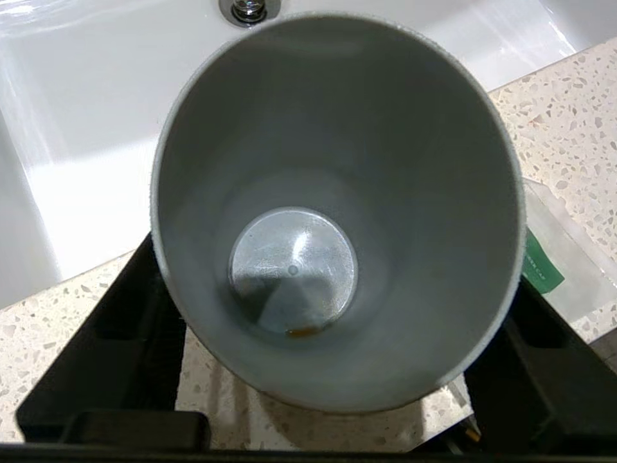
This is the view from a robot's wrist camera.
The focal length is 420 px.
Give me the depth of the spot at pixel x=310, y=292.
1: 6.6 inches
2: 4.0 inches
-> 1
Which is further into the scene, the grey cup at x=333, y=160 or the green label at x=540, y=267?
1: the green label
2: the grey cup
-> 1
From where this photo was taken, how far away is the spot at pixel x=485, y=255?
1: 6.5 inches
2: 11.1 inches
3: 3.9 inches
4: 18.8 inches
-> 3
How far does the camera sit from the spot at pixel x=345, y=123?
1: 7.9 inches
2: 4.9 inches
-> 2
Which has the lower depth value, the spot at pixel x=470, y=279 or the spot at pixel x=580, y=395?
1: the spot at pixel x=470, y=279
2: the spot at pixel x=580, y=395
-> 2
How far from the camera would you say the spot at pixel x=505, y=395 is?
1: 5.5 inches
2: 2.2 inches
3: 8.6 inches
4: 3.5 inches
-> 4
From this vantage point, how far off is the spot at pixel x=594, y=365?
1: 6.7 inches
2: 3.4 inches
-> 2
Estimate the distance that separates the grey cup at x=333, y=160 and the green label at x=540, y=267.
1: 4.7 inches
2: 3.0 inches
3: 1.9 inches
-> 1
